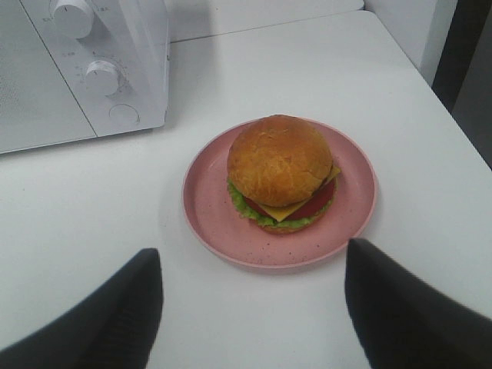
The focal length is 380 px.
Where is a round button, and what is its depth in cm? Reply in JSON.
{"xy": [124, 114], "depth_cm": 49.0}
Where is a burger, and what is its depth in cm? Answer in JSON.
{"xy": [282, 172], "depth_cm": 33.1}
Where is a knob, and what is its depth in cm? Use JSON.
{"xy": [72, 14], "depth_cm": 37.7}
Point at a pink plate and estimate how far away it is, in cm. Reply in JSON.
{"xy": [229, 236], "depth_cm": 40.1}
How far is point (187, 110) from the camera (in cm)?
55.9
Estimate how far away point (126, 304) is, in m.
0.09
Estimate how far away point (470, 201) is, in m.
0.41
